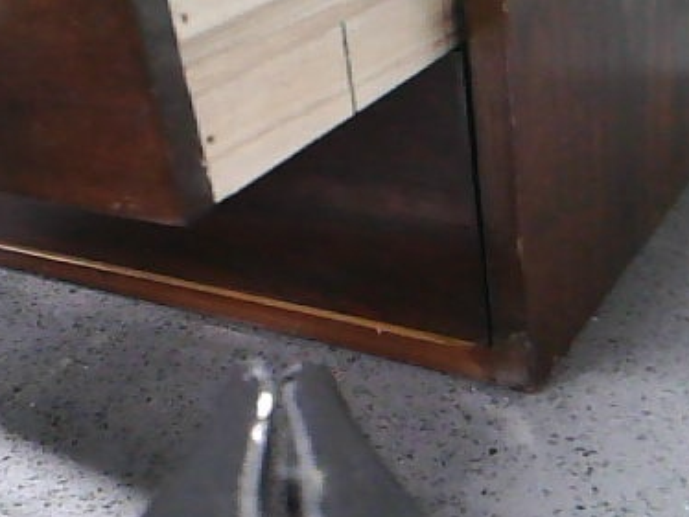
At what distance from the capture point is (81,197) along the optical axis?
0.192m

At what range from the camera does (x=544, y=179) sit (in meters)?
0.287

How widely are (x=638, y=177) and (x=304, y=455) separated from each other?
305mm

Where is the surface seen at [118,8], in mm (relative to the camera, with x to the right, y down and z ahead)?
(-41, -46, 161)

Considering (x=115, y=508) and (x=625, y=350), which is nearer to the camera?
(x=115, y=508)

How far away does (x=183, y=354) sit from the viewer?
0.359 meters

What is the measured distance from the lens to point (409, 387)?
1.040 feet

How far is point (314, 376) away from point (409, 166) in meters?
0.185

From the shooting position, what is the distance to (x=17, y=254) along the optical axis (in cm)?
44.1

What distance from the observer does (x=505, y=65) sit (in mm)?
256

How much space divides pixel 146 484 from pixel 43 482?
3.7 centimetres

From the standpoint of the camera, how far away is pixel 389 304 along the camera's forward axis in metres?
0.320

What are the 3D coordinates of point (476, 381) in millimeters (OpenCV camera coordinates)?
(44, 41, 314)

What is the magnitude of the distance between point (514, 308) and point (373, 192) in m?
0.058

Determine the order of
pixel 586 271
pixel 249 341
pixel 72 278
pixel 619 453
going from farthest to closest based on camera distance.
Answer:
pixel 72 278 > pixel 249 341 > pixel 586 271 > pixel 619 453

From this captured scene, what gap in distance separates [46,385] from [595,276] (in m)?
0.213

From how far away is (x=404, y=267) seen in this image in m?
0.309

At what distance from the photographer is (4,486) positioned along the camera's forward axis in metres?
0.300

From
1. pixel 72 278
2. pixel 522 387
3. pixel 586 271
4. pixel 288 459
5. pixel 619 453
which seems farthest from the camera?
pixel 72 278

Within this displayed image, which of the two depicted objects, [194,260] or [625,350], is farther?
[194,260]

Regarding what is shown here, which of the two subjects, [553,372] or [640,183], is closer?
[553,372]

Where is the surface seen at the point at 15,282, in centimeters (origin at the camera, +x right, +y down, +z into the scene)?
(-16.4, 1.2, 44.3)

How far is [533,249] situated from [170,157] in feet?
0.485
